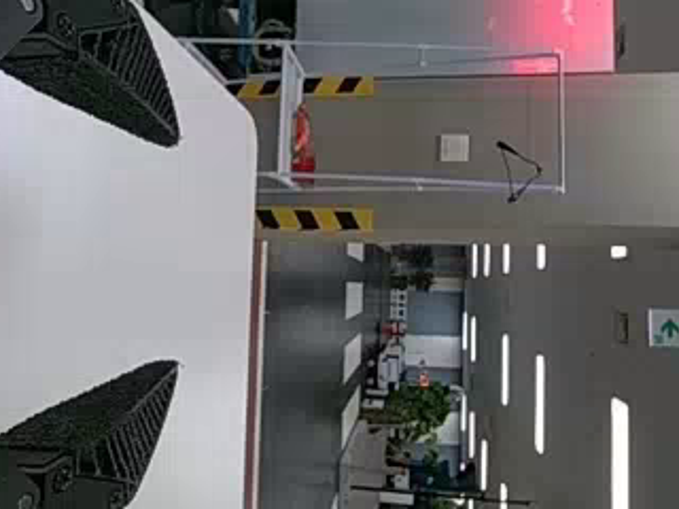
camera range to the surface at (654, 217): 186.1 centimetres
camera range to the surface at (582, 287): 456.7 centimetres
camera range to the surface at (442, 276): 1137.0 centimetres
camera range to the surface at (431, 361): 1099.9 centimetres
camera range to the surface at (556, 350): 536.0 centimetres
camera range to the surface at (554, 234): 217.2 centimetres
